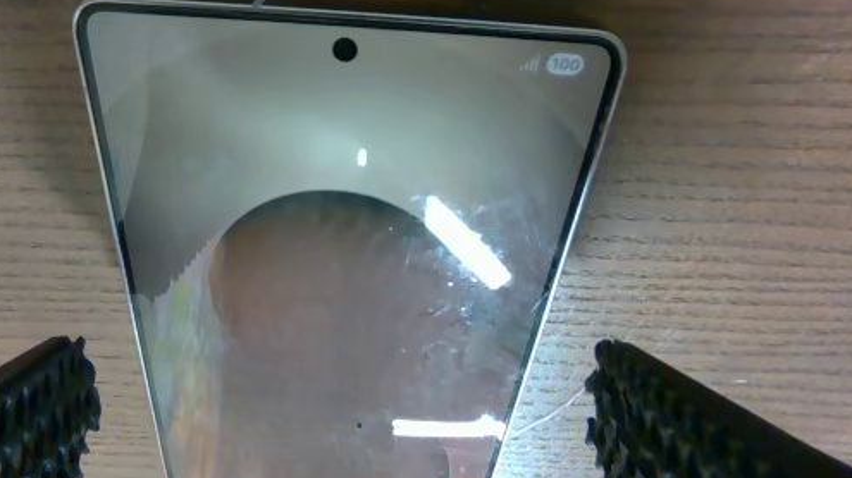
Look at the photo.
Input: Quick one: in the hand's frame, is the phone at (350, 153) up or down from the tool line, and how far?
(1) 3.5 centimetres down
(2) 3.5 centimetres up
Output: 2
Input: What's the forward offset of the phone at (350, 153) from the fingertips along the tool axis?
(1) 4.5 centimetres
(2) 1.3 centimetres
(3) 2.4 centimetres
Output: 2
